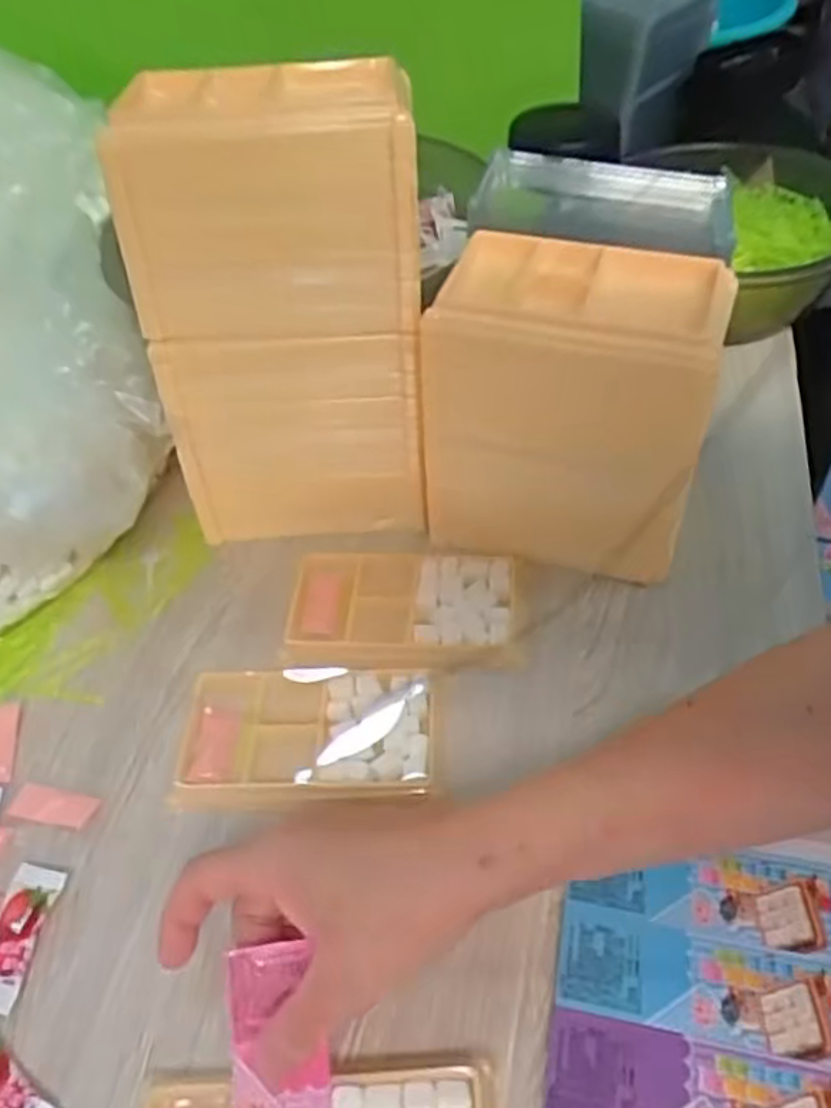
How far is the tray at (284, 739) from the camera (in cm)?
43.8
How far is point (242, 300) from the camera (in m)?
0.425
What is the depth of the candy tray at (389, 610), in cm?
48.9
